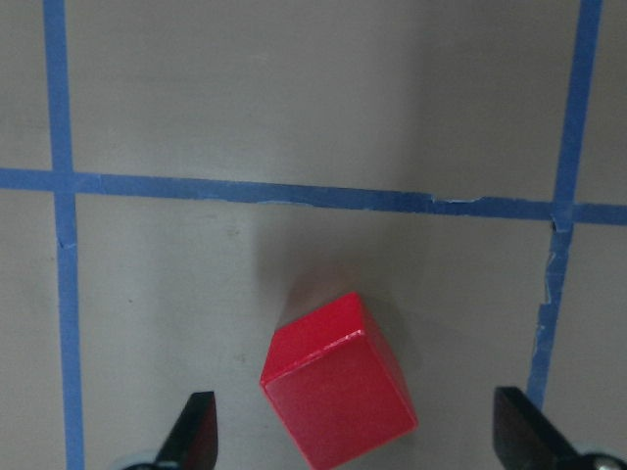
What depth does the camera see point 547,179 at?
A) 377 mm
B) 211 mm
B

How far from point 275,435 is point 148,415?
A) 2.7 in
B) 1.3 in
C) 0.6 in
A

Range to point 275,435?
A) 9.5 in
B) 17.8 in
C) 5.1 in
A

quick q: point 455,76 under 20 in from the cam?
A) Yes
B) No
A

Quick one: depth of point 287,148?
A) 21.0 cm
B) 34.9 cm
A

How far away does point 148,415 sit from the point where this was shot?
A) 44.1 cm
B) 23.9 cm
B

